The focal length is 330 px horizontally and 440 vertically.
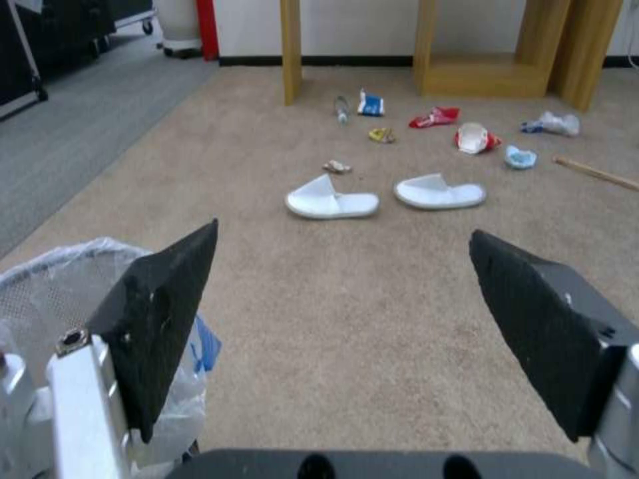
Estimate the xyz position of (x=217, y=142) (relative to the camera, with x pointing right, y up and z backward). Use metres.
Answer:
(-0.404, 0.297, -1.270)

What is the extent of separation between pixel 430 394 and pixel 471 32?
6.105 feet

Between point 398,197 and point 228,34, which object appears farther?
point 228,34

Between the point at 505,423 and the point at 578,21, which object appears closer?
the point at 505,423

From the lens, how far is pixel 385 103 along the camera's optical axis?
5.005 feet

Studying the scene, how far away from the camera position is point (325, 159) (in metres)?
1.15

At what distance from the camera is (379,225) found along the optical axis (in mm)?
871

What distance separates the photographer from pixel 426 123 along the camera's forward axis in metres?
1.31

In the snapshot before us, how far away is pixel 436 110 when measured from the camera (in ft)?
4.35

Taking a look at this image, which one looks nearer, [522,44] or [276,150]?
[276,150]

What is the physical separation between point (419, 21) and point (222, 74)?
1.16 meters

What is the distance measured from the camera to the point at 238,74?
6.482 ft

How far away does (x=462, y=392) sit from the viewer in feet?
1.79

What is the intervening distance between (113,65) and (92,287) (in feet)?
8.00

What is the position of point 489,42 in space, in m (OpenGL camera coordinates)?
(0.976, 0.879, -1.878)

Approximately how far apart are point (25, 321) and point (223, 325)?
0.34m

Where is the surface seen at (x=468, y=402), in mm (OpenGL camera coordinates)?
(241, -195, -533)

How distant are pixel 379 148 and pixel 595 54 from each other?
1.01 m

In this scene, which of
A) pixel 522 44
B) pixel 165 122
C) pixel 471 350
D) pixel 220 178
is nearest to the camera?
pixel 471 350

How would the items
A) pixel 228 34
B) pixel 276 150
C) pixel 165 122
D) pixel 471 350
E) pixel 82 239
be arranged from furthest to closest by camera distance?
pixel 228 34 → pixel 165 122 → pixel 276 150 → pixel 82 239 → pixel 471 350

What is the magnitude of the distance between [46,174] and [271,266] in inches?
38.26

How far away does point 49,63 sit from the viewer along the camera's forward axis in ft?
6.81

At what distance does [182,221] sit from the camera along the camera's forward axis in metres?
0.91
